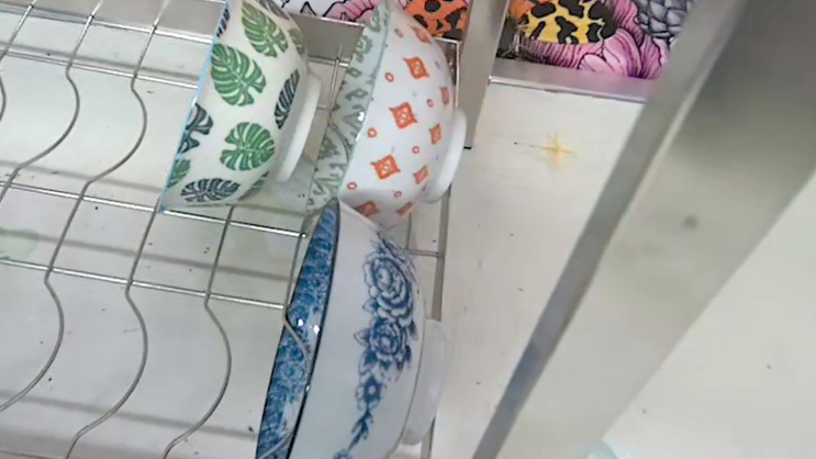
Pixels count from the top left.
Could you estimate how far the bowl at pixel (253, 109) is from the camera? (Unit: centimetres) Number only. 32.6
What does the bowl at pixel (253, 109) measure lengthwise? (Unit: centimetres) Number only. 9.0
